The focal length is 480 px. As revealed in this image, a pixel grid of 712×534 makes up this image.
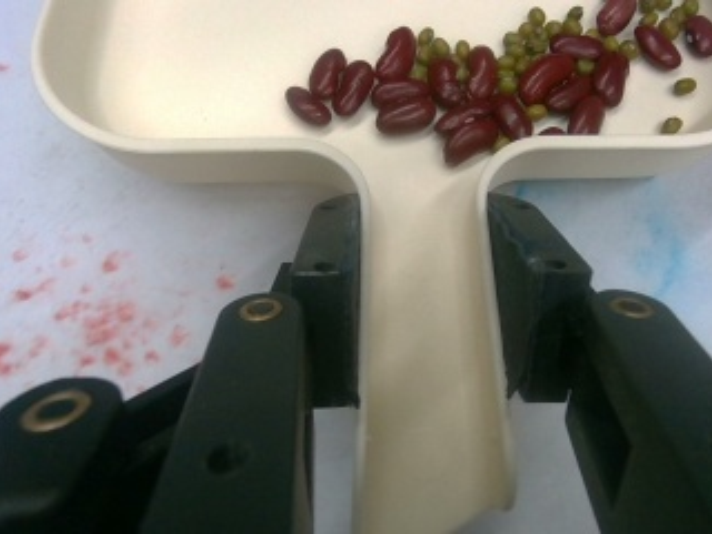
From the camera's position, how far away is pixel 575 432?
0.07 metres

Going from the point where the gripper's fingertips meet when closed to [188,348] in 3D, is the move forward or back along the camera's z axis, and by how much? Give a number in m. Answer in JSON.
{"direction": "forward", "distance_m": 0.022}

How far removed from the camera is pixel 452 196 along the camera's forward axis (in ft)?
0.34

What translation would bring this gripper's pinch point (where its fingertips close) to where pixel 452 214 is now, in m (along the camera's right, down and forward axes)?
(0.007, -0.007, -0.003)

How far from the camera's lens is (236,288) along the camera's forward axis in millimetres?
131

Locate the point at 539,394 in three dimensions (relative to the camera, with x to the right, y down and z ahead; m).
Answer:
(0.029, 0.020, 0.073)

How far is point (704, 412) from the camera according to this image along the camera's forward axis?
0.151 feet

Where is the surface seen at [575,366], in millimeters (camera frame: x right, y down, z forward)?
(32, 15, 69)

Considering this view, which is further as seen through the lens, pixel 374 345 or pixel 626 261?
pixel 626 261

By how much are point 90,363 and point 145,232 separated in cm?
3.7

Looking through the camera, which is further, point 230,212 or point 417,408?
point 230,212

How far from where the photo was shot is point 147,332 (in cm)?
13.1

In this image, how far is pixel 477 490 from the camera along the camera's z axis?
87 mm

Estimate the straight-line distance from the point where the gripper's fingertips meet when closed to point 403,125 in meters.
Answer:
0.03

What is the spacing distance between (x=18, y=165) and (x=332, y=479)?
127 millimetres

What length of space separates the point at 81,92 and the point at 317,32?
0.06 metres

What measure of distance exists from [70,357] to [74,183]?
0.162 feet

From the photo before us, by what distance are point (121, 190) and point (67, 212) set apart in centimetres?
1.6

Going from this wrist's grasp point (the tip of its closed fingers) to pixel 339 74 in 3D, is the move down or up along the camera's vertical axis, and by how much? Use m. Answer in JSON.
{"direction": "up", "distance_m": 0.042}

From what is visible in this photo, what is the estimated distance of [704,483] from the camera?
0.04m

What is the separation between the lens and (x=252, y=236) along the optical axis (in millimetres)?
134

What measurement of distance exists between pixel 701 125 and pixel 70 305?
0.547ft

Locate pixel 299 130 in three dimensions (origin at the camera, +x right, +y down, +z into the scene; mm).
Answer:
(-13, -32, 116)

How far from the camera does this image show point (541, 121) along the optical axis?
0.11 m

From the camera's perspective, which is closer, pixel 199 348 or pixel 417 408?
pixel 417 408
